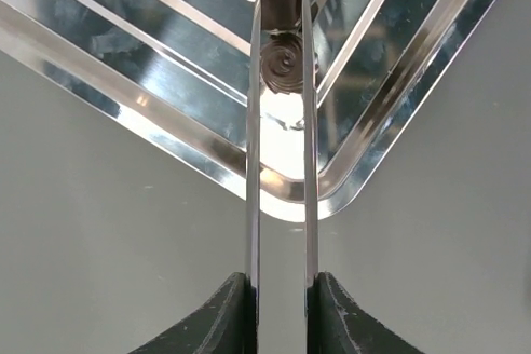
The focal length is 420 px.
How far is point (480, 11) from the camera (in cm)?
18.1
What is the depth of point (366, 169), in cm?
21.4
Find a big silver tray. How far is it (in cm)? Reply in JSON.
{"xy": [146, 39], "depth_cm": 21.1}
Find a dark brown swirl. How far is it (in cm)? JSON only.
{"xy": [283, 53], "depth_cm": 19.1}
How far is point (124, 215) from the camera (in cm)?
25.0
